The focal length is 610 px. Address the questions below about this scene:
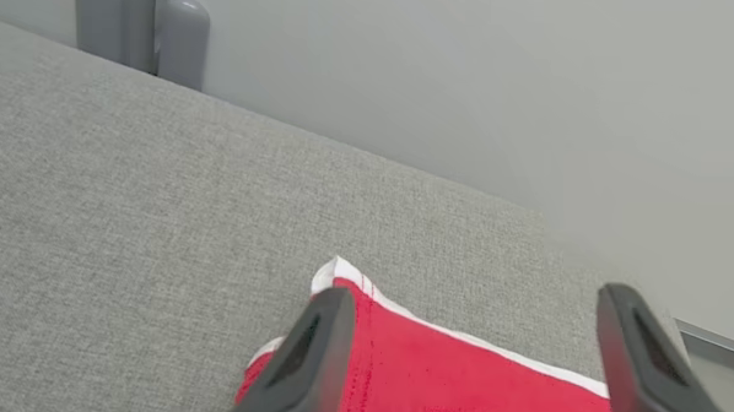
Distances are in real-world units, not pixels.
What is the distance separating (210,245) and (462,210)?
14.2 cm

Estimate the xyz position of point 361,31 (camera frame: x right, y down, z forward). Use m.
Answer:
(-0.004, -0.160, 0.578)

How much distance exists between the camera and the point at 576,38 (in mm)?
533

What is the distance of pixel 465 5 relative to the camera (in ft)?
1.761

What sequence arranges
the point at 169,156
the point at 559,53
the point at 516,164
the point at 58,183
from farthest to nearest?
the point at 516,164
the point at 559,53
the point at 169,156
the point at 58,183

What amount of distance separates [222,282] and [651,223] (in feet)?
1.823

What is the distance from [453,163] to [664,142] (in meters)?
0.221

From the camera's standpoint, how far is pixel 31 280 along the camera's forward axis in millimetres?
232

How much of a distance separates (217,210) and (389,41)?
34.5 centimetres

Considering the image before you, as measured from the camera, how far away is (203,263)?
0.851 ft

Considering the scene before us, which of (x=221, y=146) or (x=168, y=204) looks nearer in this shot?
(x=168, y=204)

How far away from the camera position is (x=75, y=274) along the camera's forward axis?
0.239 meters

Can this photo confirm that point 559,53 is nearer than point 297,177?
No

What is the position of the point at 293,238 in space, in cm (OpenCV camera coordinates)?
(-3.3, 1.5, 28.5)

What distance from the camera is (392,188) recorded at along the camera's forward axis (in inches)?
13.27

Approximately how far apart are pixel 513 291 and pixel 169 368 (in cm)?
17.1

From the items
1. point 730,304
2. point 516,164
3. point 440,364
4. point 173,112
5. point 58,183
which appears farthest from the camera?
point 730,304

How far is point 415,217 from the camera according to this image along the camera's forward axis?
1.065 feet

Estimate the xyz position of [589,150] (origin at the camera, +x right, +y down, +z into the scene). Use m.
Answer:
(0.230, -0.059, 0.609)

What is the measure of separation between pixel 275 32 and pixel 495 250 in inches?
14.30

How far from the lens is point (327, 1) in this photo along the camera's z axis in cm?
56.8

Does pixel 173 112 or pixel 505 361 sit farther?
pixel 173 112

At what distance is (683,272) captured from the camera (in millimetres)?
701
